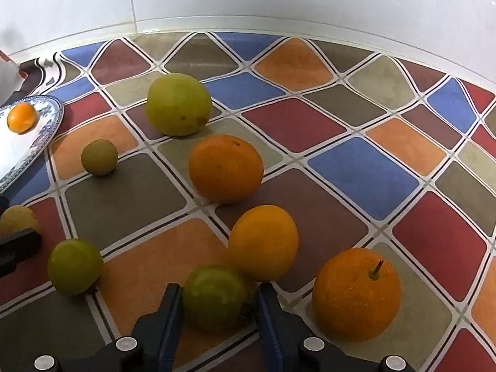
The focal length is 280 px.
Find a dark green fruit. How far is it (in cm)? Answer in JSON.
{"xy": [215, 296], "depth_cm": 10.9}
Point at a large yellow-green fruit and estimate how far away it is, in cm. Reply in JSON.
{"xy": [178, 103], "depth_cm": 18.3}
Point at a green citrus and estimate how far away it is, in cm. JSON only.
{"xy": [74, 266], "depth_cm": 11.8}
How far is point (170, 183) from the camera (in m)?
0.180
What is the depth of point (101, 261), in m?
0.130
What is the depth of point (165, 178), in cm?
18.3
